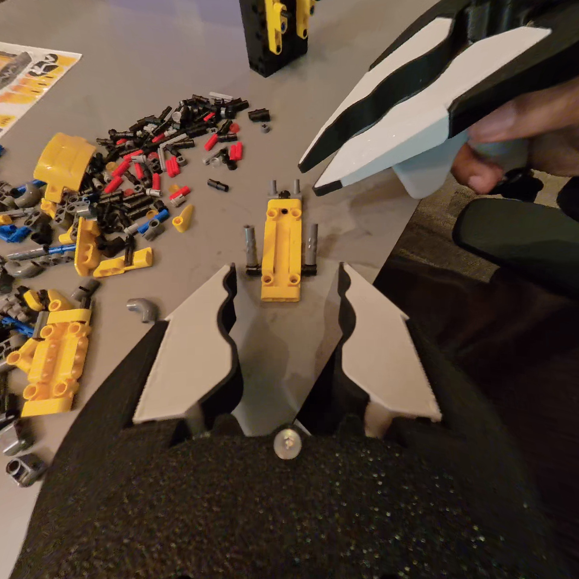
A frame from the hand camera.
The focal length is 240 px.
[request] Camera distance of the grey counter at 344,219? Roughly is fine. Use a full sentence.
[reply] The grey counter at 344,219 is at a depth of 17 centimetres.
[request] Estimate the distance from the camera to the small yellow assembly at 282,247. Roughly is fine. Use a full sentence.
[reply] The range from the camera to the small yellow assembly at 282,247 is 16 centimetres.
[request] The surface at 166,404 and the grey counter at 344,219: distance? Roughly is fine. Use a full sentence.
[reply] Measured in 3D, the distance from the surface at 166,404 to the grey counter at 344,219 is 15 centimetres.
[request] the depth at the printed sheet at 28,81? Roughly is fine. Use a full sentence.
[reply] The camera sees the printed sheet at 28,81 at a depth of 25 centimetres.
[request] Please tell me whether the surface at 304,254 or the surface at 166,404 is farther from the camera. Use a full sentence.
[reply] Depth comparison of the surface at 304,254 and the surface at 166,404: the farther is the surface at 304,254.
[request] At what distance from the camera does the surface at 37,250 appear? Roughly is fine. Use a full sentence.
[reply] Looking through the camera, the surface at 37,250 is about 16 centimetres away.
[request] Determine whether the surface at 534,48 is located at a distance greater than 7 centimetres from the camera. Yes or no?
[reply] yes
